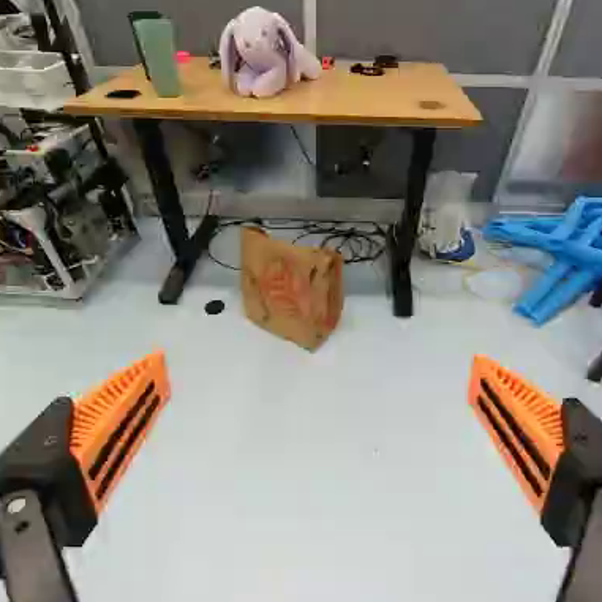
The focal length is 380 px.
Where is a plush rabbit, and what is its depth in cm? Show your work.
Position in the image: (263, 52)
Edge pixels: (221, 67), (296, 38)
Apparent size = √((296 - 221)² + (67 - 38)²) = 80 px
Real size ≈ 20.6 cm
Depth = focal length · real size / apparent size = 380 · 20.6 / 80 = 97.9 cm
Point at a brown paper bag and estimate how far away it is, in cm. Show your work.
Position in the image: (289, 282)
Edge pixels: (240, 276), (342, 306)
Apparent size = √((342 - 240)² + (306 - 276)²) = 106 px
Real size ≈ 35.9 cm
Depth = focal length · real size / apparent size = 380 · 35.9 / 106 = 128.7 cm
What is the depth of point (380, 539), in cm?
84.6
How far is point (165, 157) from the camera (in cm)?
122.0
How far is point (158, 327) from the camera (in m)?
1.32
